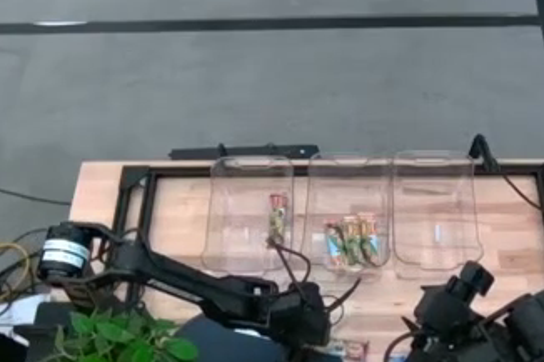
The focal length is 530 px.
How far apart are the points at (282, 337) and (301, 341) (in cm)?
3.2
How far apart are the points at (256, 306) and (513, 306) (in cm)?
42.1
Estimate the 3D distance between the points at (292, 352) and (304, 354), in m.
0.02
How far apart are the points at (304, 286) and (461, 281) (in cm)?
33.4
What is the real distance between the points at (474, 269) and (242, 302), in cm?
34.8
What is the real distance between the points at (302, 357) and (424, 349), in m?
0.27
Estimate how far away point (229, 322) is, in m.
0.81
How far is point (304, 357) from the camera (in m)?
0.95
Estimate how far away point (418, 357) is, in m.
0.74
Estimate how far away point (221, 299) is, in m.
0.79
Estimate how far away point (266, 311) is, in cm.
83.2
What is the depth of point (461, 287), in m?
0.75
